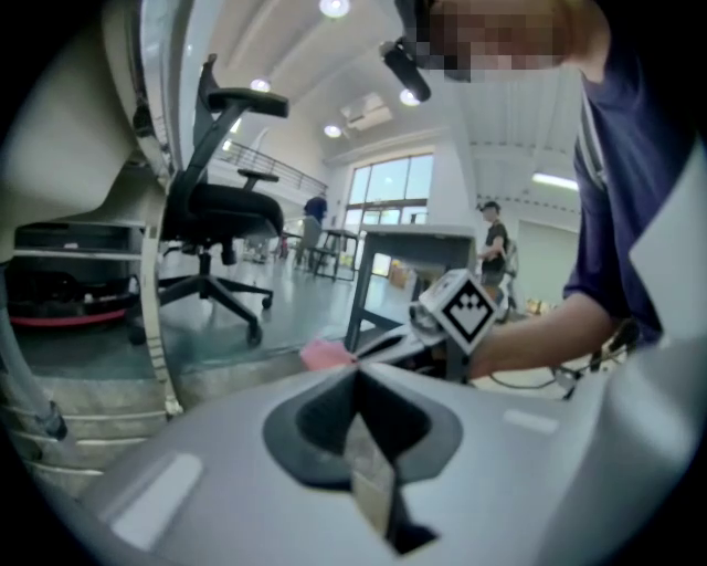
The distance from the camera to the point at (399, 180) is 488 centimetres.
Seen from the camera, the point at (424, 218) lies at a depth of 431 centimetres.
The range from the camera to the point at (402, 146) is 440 centimetres.
